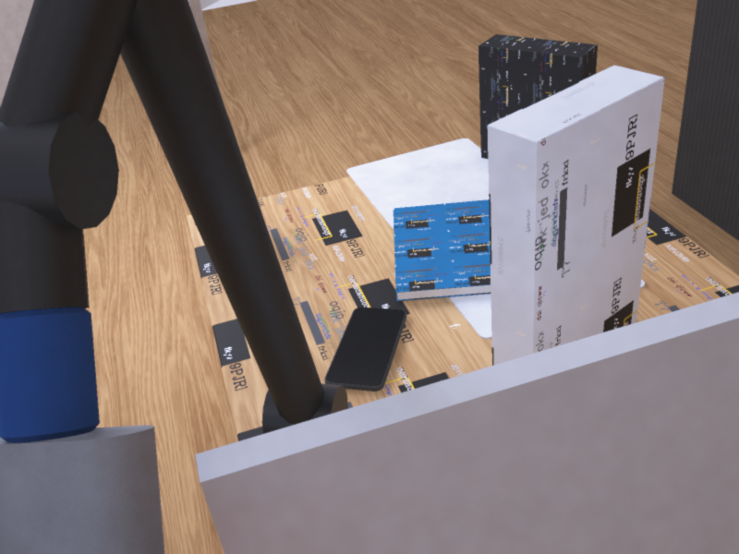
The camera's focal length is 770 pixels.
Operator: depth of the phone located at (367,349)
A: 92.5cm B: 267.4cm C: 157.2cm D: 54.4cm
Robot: A
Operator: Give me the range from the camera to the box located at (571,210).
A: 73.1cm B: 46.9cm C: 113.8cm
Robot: A
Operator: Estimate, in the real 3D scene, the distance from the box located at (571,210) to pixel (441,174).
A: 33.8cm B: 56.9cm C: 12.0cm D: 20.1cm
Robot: B
